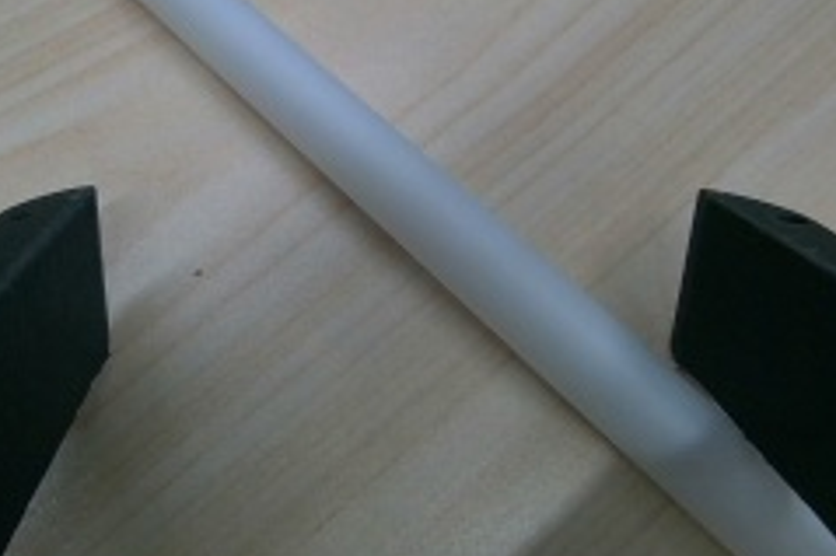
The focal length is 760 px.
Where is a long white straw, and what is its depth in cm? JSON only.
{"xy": [589, 358], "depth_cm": 9.8}
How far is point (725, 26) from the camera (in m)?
0.130
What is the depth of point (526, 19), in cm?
13.0
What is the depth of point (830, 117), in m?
0.121
